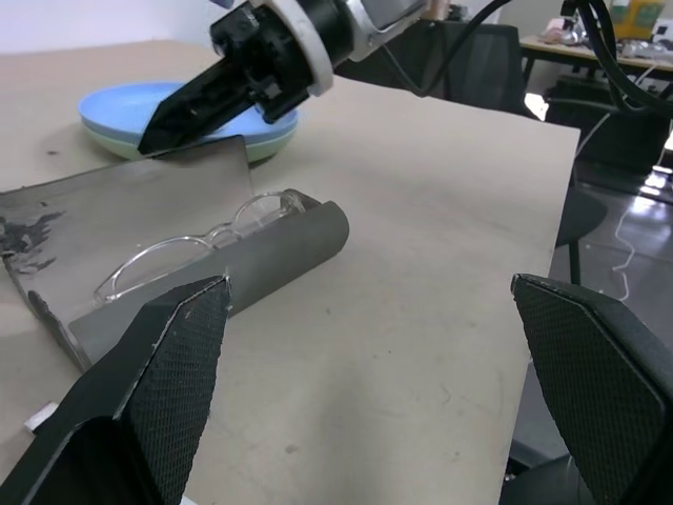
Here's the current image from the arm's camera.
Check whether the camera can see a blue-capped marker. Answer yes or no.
no
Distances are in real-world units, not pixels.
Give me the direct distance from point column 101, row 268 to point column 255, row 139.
182 millimeters
